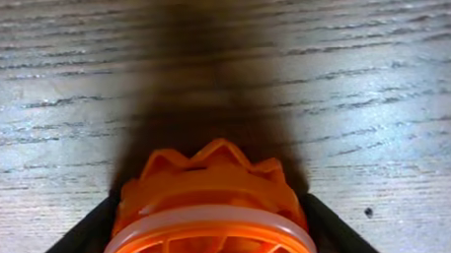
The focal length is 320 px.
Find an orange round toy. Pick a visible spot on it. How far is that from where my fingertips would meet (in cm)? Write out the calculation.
Where the fingertips would meet: at (211, 212), depth ≈ 9.5 cm
Orange round toy: at (210, 221), depth ≈ 6.7 cm
Forward = object depth - fingertip depth = 6.7 - 9.5 = -2.8 cm
Right of the fingertips ≈ 0.0 cm
Down from the fingertips ≈ -0.8 cm
Total distance = √(forward² + right² + down²) = √((-2.8)² + 0.0² + (-0.8)²) = 2.9 cm
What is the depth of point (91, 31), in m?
0.067
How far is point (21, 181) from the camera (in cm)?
9.3
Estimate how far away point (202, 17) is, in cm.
6.5
